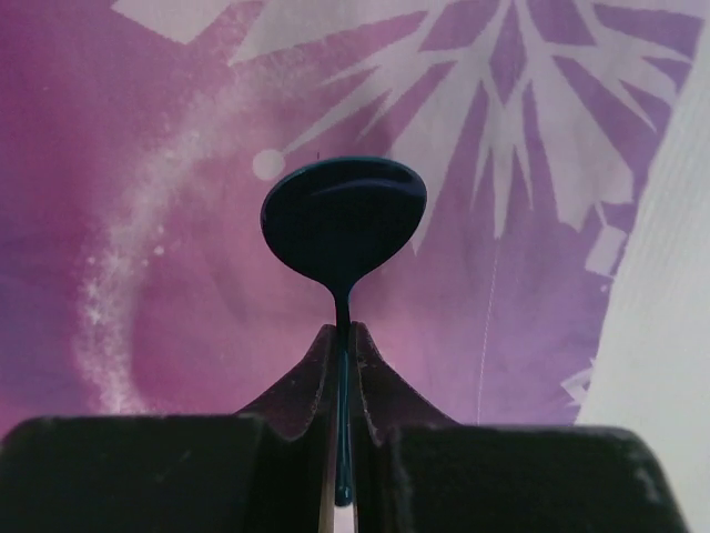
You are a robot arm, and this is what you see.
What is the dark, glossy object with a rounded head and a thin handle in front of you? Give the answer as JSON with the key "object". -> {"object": "spoon or ladle"}
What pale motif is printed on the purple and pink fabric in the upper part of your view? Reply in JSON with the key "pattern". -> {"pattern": "large snowflake"}
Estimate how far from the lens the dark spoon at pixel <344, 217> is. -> 4.8 in
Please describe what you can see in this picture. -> A dark spoon or ladle is at the tips of the black gripper's fingers, above a pink and purple cloth with a pale snowflake design, with a plain whitish surface along the right side.
